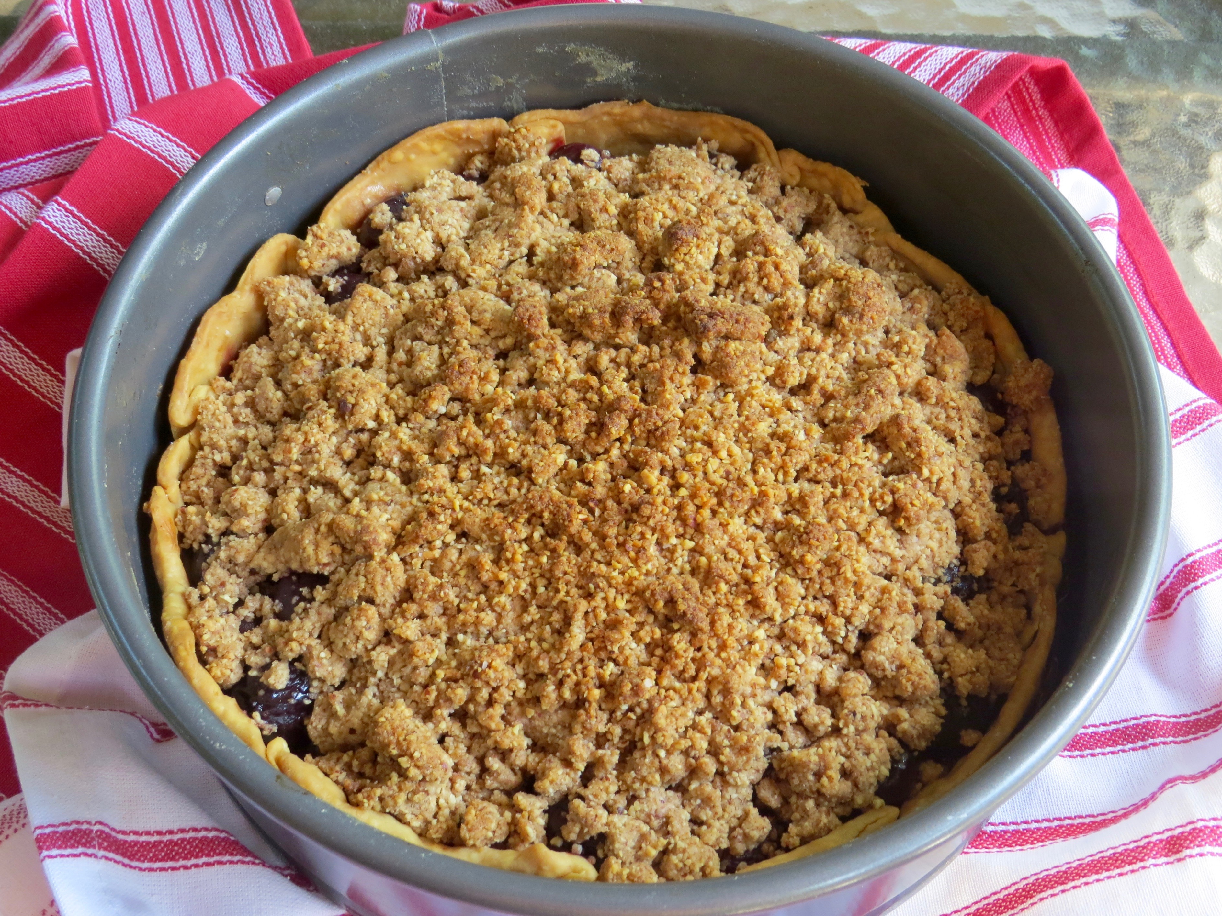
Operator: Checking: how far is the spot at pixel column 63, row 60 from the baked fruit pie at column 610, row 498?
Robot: 24.7 cm.
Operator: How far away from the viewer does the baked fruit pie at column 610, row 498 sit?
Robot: 36.7 cm.
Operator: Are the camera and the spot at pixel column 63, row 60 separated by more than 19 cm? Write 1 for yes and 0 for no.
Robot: 1
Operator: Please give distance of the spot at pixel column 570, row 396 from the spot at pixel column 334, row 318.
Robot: 6.9 cm.
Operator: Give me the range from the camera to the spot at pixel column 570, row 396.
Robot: 38.2 cm.
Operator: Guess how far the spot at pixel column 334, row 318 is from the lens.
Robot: 40.2 cm.
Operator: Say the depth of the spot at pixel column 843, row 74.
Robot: 41.9 cm.
